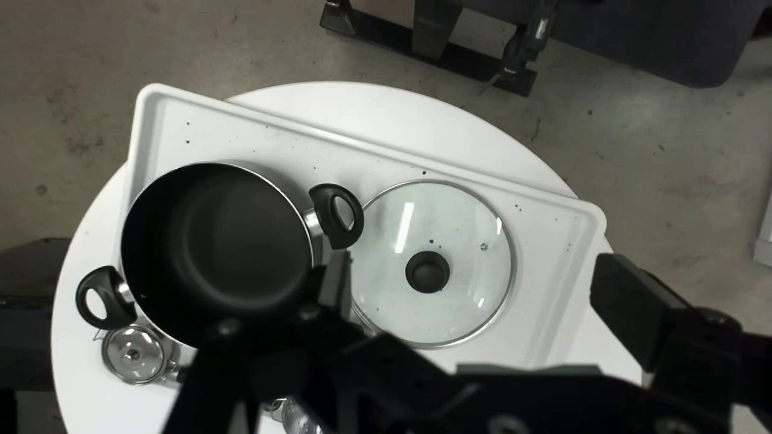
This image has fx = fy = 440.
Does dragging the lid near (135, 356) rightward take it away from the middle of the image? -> no
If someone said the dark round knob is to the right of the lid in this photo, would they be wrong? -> no
